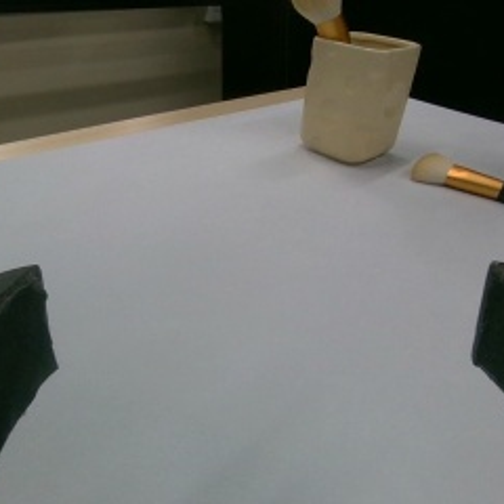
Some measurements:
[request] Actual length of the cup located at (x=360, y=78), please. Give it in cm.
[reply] Probably 13.5 centimeters.
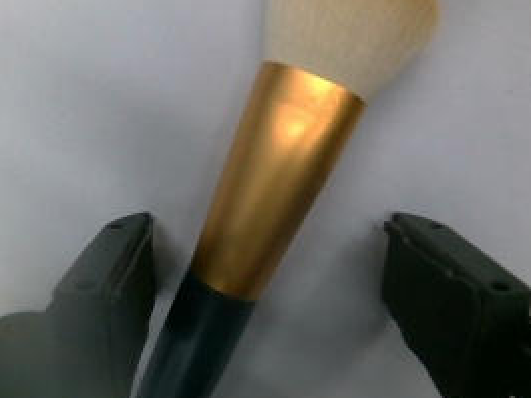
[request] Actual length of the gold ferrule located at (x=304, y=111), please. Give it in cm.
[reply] Probably 4.0 centimeters.
